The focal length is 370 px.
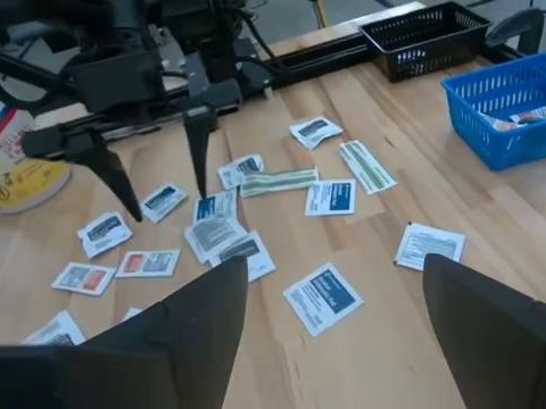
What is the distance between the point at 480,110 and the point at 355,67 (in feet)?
0.73

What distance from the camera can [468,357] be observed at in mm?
79

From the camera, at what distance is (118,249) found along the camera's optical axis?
0.40 metres

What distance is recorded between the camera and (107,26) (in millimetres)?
305

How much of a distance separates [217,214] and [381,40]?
0.39m

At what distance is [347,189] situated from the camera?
1.260 ft

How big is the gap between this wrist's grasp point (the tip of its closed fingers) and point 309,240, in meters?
0.24

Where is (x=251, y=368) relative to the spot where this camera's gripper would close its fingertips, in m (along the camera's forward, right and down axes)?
(0.168, -0.035, 0.104)

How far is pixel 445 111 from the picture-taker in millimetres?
436

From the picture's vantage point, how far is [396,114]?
17.99 inches

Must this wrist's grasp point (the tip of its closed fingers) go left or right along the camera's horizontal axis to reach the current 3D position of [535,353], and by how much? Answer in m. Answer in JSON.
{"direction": "right", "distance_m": 0.025}

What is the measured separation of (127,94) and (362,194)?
9.05 inches

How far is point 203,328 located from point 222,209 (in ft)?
1.11

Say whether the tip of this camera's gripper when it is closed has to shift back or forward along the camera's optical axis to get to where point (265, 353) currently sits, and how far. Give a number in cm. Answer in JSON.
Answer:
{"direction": "forward", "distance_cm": 17.3}

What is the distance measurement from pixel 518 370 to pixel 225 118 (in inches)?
20.45

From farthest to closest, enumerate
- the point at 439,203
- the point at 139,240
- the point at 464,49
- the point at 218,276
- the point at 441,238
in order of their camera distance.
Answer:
the point at 464,49 → the point at 139,240 → the point at 439,203 → the point at 441,238 → the point at 218,276

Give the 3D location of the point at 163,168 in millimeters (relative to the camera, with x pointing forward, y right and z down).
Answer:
(491, -141, -46)

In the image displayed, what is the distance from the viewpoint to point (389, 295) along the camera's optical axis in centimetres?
28.8

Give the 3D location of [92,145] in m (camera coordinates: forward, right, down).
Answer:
(0.314, -0.147, -0.048)

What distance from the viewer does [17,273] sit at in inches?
16.41

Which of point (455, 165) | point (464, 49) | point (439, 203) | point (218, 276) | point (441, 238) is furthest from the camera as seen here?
point (464, 49)

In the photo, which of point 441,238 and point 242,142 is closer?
point 441,238

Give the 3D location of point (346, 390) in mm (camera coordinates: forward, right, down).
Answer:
(248, 51, 128)

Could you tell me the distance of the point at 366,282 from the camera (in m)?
0.30

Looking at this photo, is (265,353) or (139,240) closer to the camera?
(265,353)

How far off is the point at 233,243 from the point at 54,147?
171 mm

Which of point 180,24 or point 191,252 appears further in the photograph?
point 180,24
